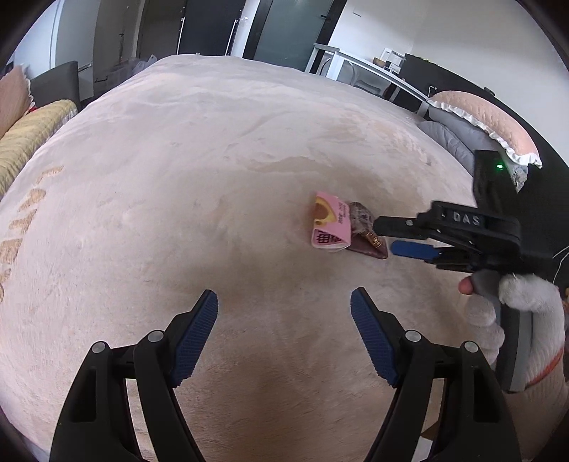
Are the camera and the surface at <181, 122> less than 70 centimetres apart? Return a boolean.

True

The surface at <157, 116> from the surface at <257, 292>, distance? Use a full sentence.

As the crow flies, the surface at <157, 116> to the surface at <257, 292> is 34.6 centimetres.

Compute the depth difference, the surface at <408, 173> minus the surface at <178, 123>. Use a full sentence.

Subtracting the depth of the surface at <178, 123> from that of the surface at <408, 173> gives 13.0 centimetres.

